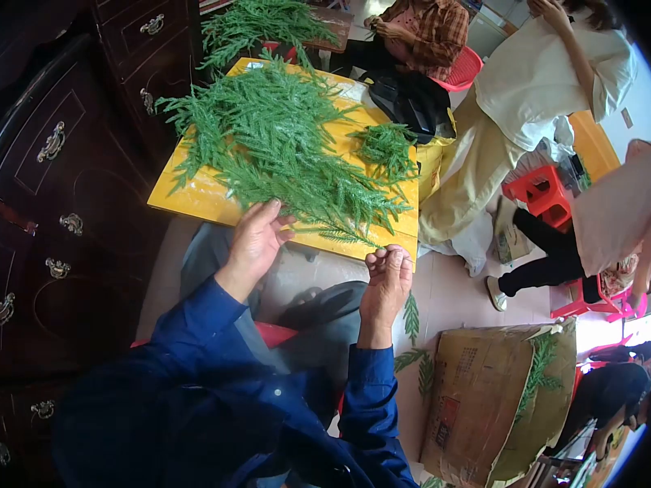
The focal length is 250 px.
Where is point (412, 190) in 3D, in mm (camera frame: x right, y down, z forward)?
(217, -132, 588)

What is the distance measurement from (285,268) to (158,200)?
60.2cm

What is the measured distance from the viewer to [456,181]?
82.4 cm

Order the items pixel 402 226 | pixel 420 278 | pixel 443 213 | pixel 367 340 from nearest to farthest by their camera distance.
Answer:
1. pixel 367 340
2. pixel 402 226
3. pixel 443 213
4. pixel 420 278

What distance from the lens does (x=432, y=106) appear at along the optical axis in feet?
2.102

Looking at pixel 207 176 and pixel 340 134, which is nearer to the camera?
pixel 207 176

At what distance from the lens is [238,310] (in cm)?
37.1

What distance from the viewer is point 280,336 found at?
23.36 inches

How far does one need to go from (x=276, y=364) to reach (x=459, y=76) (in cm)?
141.0

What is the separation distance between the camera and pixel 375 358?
36.0 cm

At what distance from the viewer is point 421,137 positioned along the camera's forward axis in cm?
62.7

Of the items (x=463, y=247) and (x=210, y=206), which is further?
(x=463, y=247)

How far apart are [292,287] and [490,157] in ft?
2.857

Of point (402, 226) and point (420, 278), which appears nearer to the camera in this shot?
point (402, 226)

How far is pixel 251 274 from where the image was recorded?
0.345 m

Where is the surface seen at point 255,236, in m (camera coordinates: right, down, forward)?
(-0.097, -0.011, 0.340)

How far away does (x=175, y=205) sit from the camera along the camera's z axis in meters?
0.445

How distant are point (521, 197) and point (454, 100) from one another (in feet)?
3.176

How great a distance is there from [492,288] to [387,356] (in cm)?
118.3

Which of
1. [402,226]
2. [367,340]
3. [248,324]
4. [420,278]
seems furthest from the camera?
[420,278]

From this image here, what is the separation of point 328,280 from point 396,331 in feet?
1.249

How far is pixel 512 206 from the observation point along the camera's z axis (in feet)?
3.493

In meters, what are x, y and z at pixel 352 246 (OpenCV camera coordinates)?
(0.054, 0.006, 0.502)
